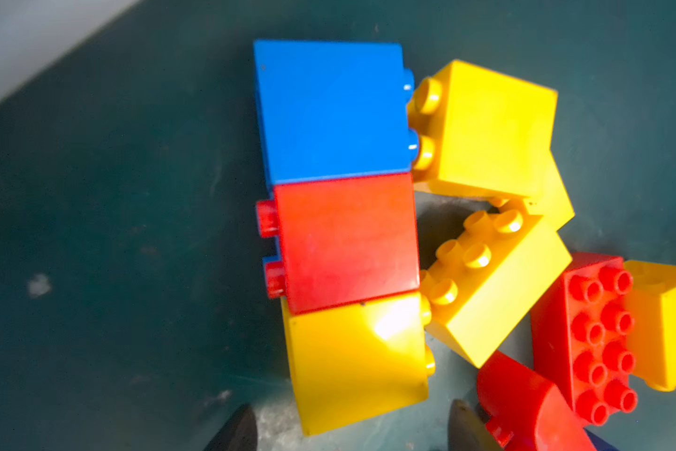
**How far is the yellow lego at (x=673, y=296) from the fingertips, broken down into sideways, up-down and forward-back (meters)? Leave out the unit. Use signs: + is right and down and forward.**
[0.132, -0.006, 0.038]

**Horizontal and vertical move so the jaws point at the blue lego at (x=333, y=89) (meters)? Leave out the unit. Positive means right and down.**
[-0.004, -0.080]

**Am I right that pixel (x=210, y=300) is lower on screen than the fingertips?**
no

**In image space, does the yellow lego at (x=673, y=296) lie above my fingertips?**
yes

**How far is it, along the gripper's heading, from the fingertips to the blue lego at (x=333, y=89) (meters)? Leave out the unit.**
0.026

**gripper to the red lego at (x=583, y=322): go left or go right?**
right

